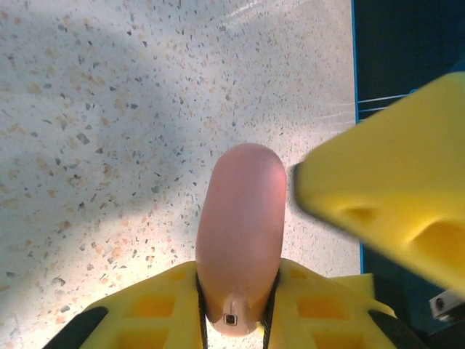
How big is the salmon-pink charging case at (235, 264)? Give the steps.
Real size ~ 5.3 cm
Opposite edges: (225, 334), (254, 144)
Size in pixels = sqrt((254 - 225)**2 + (334 - 144)**2) = 192 px
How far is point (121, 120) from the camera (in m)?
0.12
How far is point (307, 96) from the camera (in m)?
0.31
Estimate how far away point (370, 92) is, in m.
0.55
